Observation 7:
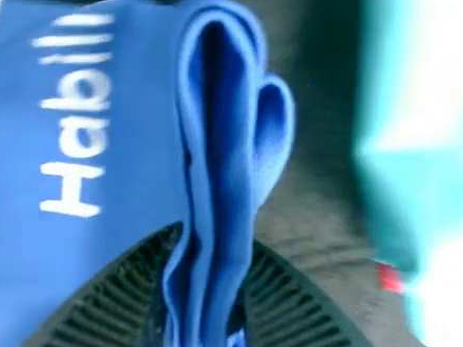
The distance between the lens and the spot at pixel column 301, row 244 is 19 cm.
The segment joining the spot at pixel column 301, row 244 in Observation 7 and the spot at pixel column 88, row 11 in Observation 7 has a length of 11 cm.
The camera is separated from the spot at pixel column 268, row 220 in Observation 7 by 18 cm.
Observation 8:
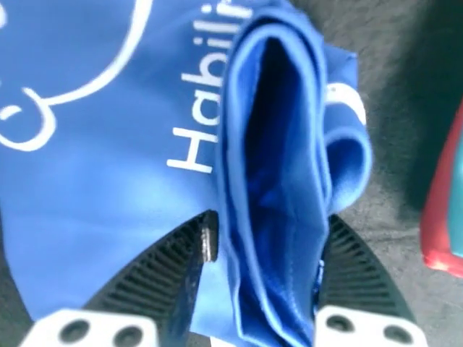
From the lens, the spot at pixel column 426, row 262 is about 15 cm away.
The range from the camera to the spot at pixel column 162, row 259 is 10 cm.
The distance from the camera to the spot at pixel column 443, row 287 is 18 cm.
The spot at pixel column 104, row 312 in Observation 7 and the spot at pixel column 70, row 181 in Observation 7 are 8 cm apart.
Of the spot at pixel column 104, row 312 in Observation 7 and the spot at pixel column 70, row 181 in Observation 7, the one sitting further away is the spot at pixel column 70, row 181 in Observation 7.
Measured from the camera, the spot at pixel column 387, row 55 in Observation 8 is 13 cm away.
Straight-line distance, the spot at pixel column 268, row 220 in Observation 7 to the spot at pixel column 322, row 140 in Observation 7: 4 cm.
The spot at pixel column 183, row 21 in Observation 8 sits 12 cm from the camera.
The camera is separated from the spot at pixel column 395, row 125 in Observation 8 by 14 cm.
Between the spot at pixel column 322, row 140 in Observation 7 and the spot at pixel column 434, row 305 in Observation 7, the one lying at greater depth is the spot at pixel column 322, row 140 in Observation 7.
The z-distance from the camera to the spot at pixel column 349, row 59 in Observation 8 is 13 cm.
